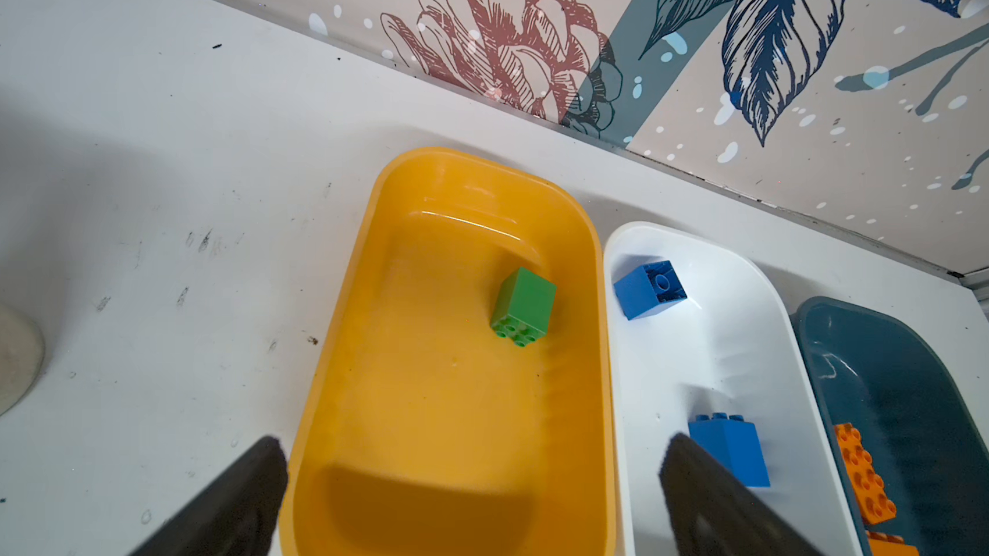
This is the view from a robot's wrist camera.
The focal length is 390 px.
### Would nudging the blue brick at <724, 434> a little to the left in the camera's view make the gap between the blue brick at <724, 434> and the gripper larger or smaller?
smaller

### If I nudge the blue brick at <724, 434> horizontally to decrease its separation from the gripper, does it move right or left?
left

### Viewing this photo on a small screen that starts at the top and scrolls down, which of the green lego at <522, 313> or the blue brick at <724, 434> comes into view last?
the blue brick

